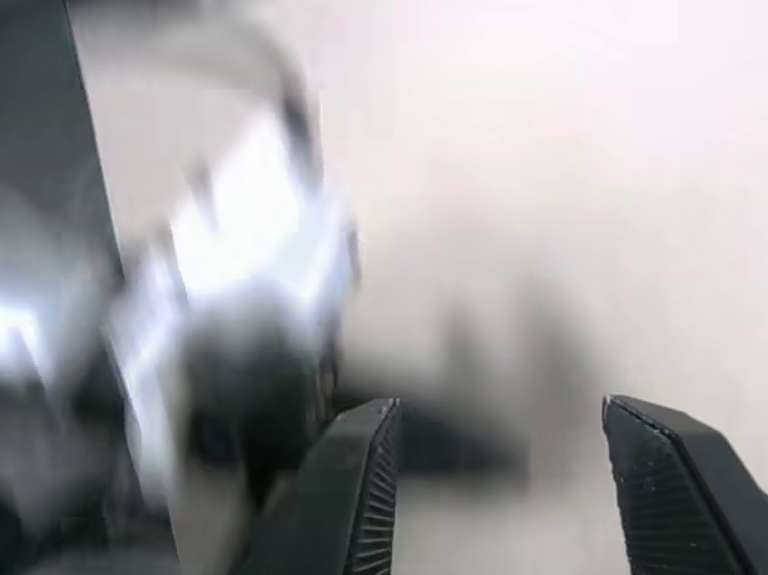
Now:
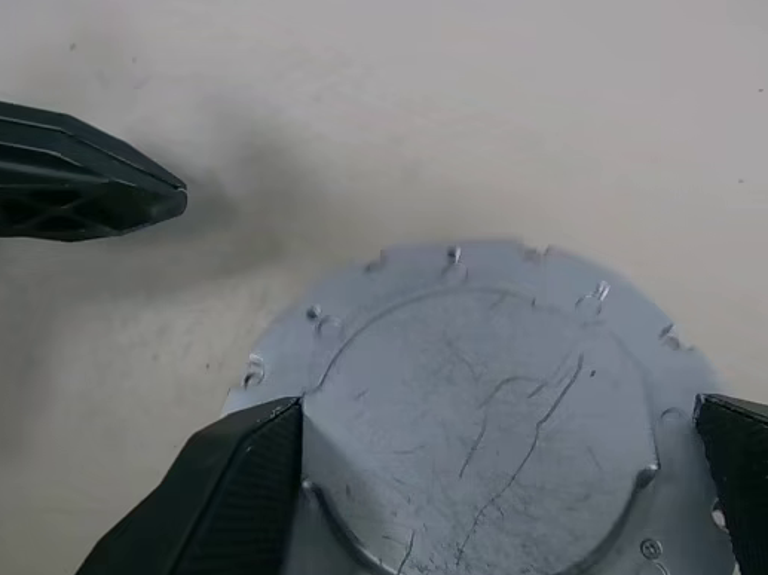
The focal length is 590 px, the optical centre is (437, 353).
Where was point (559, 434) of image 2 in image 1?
out of view
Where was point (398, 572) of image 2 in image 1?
out of view
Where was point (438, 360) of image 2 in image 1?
out of view
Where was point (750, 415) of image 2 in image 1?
on the gripper
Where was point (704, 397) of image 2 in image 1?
on the gripper
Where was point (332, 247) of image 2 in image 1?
hidden
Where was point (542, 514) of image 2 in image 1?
out of view
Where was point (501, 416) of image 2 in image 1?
out of view
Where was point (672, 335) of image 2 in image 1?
out of view
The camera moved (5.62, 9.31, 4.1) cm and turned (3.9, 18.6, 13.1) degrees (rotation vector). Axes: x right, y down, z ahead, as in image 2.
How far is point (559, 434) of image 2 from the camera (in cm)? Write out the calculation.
Same point in image 1: out of view, so can't triangulate
Estimated depth ≈ 9.6 cm
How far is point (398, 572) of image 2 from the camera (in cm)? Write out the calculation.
Same point in image 1: out of view, so can't triangulate
Estimated depth ≈ 8.6 cm
